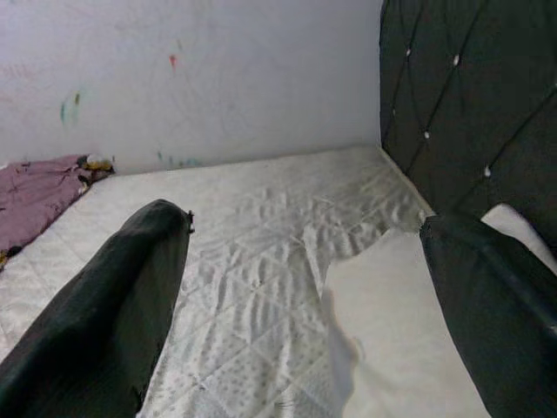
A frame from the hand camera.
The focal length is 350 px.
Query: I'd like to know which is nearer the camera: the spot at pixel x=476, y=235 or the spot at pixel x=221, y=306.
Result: the spot at pixel x=476, y=235
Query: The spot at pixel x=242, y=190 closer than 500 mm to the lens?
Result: no
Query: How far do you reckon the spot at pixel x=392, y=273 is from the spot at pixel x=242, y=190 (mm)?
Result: 716 mm
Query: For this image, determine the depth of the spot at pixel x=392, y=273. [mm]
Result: 480 mm
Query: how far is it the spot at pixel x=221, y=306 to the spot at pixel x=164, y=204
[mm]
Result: 619 mm
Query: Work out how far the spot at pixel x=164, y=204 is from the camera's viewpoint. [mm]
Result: 95 mm
